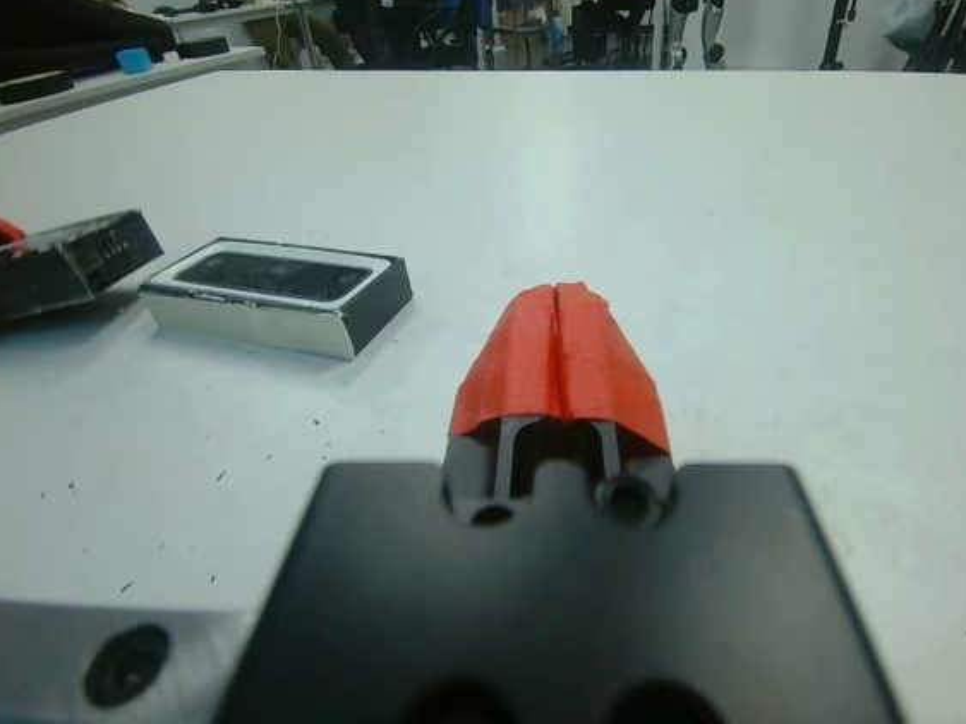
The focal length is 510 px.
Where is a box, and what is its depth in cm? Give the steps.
Pixel: (307, 299)
Edges: (145, 283), (398, 311)
Size in the image = √((398 − 145)² + (311 − 283)²) = 255 px
Physical size ≈ 10.8 cm
Distance from the camera = focal length × physical size ÷ size in the image = 510 × 10.8 ÷ 255 = 21.6 cm
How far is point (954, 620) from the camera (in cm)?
11.3
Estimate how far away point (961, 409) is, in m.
0.164
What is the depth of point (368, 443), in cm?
16.7
